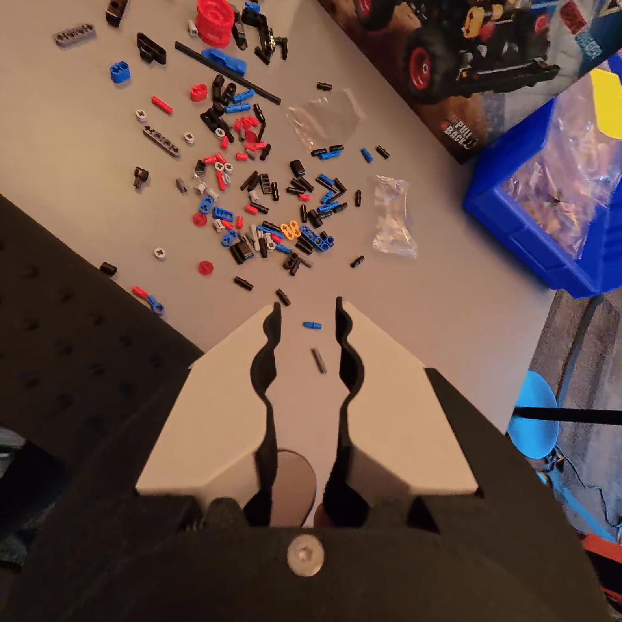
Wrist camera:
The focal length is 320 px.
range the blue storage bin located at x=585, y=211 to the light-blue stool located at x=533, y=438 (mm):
1268
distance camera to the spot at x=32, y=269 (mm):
191
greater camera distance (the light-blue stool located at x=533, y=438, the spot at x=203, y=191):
light-blue stool located at x=533, y=438
